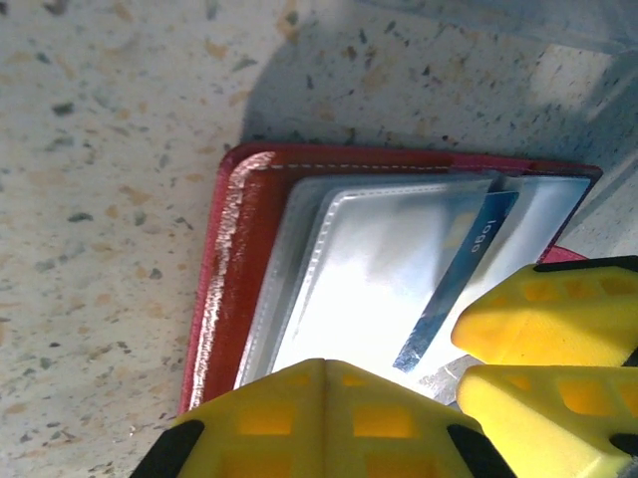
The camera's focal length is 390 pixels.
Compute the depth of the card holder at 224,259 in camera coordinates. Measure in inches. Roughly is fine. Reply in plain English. Seen from the camera, the card holder at 224,259 lies at a depth of 3 inches.
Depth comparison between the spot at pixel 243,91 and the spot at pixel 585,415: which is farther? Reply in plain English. As for the spot at pixel 243,91 and the spot at pixel 585,415, the farther away is the spot at pixel 585,415.
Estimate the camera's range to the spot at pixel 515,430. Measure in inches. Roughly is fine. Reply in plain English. Seen from the camera, the spot at pixel 515,430 lies at a depth of 4 inches.
